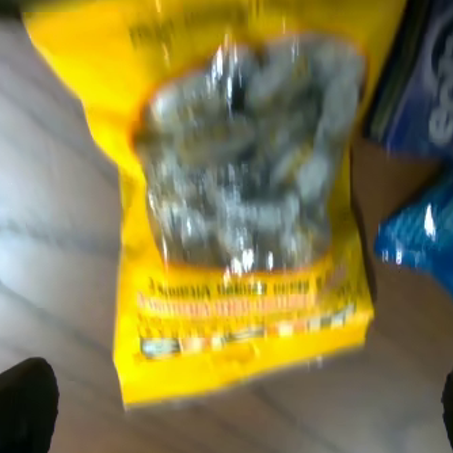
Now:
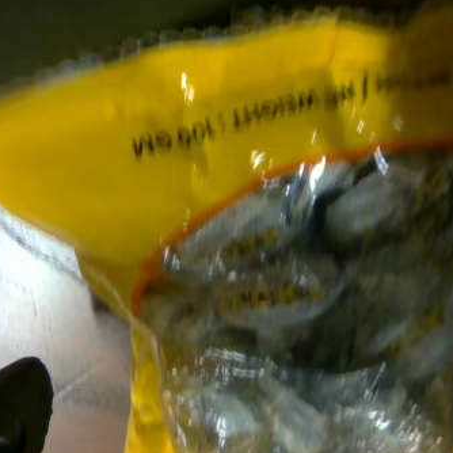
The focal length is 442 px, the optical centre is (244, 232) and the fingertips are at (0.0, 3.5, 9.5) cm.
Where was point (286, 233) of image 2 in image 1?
[218, 92]
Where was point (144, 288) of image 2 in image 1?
[134, 134]
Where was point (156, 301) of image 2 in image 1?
[141, 146]
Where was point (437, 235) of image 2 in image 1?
[307, 98]
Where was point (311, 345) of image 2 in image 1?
[239, 174]
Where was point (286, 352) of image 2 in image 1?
[224, 177]
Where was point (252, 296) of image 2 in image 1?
[201, 137]
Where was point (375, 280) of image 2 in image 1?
[275, 130]
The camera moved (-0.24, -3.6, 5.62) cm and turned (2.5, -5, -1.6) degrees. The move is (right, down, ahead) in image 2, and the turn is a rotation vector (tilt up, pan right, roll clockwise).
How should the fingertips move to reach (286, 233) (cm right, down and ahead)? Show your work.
Same point in image 1: (218, 92)
Lens distortion: small
Without the rotation = (218, 92) rotated by (-2.5, 5, 1.6) degrees = (260, 113)
Disparity in y = 113 - 233 = -120 px
Pixels from centre = 113 - 232 = -119 px
Depth = (focal length * move down - pixels from centre * move ahead) / disparity = (442 * (-3.6) - (-119) * 5.62) / (-120) = (-1591.2 - (-668.78)) / (-120) = -922.42 / (-120) = 7.7 cm
Right of the camera = (x - centre x) * depth / focal length = (286 - 244) * 7.7 / 442 = 0.7 cm
Down from the camera = (y - centre y) * depth / focal length = (233 - 232) * 7.7 / 442 = 0.0 cm
Offset = (right, down, depth) - fingertips = (0.7, 0.0, 7.7) - (0.0, 3.5, 9.5) = (0.7, -3.5, -1.8) cm
Between the fingers? no
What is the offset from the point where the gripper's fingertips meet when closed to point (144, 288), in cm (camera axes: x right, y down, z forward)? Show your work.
Same point in image 1: (134, 134)
Lens distortion: small
Without the rotation = (134, 134) rotated by (-2.5, 5, 1.6) degrees = (177, 153)
Disparity in y = 153 - 288 = -135 px
Pixels from centre = 153 - 232 = -79 px
Depth = (focal length * move down - pixels from centre * move ahead) / disparity = (442 * (-3.6) - (-79) * 5.62) / (-135) = (-1591.2 - (-443.98)) / (-135) = -1147.22 / (-135) = 8.5 cm
Right of the camera = (x - centre x) * depth / focal length = (144 - 244) * 8.5 / 442 = -1.9 cm
Down from the camera = (y - centre y) * depth / focal length = (288 - 232) * 8.5 / 442 = 1.1 cm
Offset = (right, down, depth) - fingertips = (-1.9, 1.1, 8.5) - (0.0, 3.5, 9.5) = (-1.9, -2.4, -1.0) cm
Between the fingers? no
